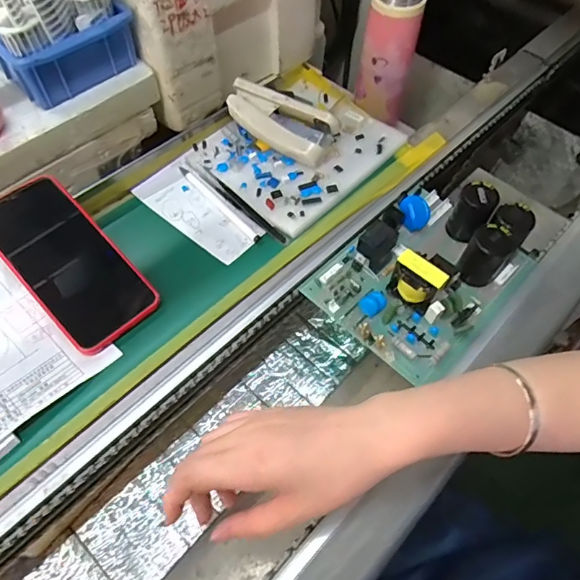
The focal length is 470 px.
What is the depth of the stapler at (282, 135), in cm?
48.5
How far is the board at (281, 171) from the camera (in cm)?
50.1
